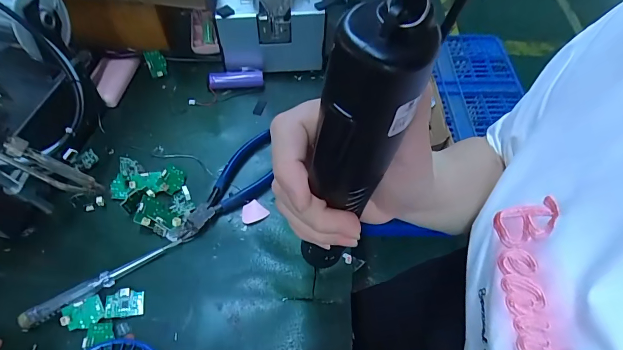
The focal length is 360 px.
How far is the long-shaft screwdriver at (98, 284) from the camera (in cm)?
31.2
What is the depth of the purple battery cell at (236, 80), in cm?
44.6
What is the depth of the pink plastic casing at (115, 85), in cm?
43.7
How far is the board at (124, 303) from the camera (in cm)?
30.6
